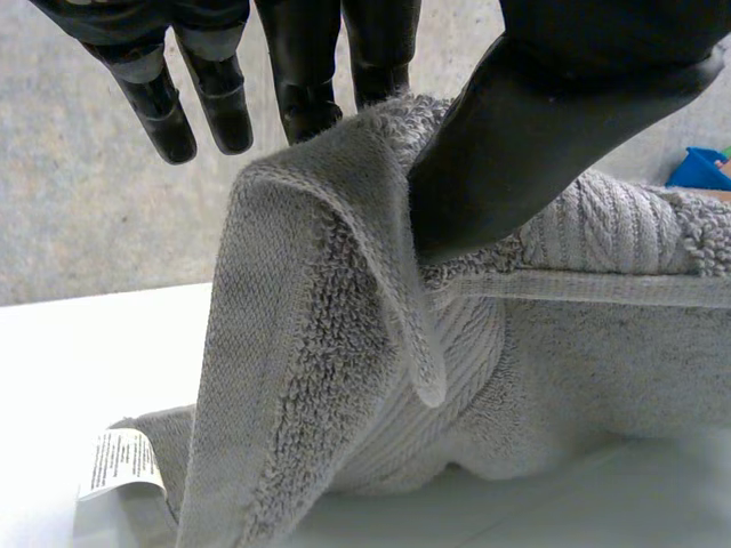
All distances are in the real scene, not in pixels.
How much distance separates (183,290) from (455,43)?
0.636 meters

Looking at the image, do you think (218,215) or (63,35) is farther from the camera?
(218,215)

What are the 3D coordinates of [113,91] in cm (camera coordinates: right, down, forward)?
(-31.4, -23.1, 55.2)

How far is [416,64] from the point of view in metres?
0.774

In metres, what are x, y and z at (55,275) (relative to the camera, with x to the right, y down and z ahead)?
(-0.398, -0.003, 0.568)

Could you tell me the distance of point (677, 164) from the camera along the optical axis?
113.1 centimetres

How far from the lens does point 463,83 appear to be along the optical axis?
0.841 meters

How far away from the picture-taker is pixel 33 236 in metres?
0.546

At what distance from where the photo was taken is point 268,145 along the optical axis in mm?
675

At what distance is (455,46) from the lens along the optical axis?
0.811m

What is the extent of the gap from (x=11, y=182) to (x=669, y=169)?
1.338 meters

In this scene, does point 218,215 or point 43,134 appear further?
point 218,215

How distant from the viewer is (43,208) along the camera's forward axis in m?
0.545

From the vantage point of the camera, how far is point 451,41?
80.3cm

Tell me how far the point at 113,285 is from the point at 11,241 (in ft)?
0.401

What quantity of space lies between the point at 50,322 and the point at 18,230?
0.403 feet

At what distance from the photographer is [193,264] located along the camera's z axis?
2.156 feet

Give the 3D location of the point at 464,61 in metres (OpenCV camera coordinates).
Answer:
(0.182, -0.404, 0.830)

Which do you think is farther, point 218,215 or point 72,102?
point 218,215

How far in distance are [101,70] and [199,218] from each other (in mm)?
214

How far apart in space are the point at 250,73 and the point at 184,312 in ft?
1.139
